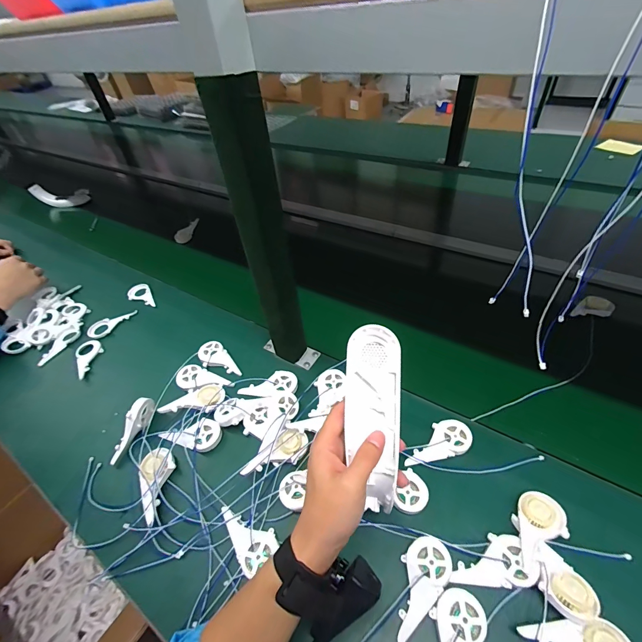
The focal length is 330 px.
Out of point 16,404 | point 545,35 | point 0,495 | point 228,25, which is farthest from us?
point 0,495

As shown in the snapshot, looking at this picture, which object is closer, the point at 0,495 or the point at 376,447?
the point at 376,447

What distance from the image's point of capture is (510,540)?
1.153 feet

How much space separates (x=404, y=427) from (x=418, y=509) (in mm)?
101

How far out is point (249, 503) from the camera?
406 millimetres

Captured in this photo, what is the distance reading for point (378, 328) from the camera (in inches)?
13.30

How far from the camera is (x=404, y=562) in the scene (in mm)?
353

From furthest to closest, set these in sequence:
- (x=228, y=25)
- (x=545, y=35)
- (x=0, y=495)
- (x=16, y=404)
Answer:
(x=0, y=495) > (x=16, y=404) > (x=228, y=25) > (x=545, y=35)

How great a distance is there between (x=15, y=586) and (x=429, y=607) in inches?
39.99

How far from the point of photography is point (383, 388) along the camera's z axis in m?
0.33

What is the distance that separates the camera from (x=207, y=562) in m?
0.37

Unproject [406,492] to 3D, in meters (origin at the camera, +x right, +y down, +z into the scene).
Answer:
(0.102, 0.204, 0.394)

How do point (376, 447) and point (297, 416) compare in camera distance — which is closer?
point (376, 447)

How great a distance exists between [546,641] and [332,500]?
239 mm

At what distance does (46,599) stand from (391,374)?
1.06 m

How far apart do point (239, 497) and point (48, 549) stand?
2.697 feet

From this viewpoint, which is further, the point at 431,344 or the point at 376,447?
the point at 431,344

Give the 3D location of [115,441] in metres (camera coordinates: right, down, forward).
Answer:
(-0.297, 0.174, 0.476)

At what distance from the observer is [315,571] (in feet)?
0.91

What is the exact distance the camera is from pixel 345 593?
28.5 cm

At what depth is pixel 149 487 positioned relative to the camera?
41.9 centimetres

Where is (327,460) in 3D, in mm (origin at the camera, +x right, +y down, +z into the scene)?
(6, 128, 304)

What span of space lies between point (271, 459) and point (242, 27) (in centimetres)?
45.8
